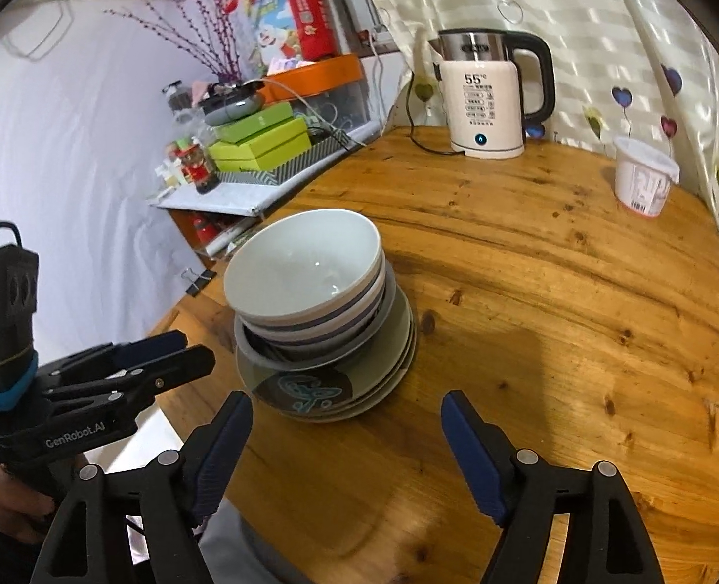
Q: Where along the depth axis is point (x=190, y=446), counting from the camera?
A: Estimated at 7.1 cm.
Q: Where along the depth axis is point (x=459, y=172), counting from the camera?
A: Estimated at 44.2 cm.
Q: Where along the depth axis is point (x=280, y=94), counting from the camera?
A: Estimated at 64.1 cm.
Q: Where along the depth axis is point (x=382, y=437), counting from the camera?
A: Estimated at 20.0 cm.
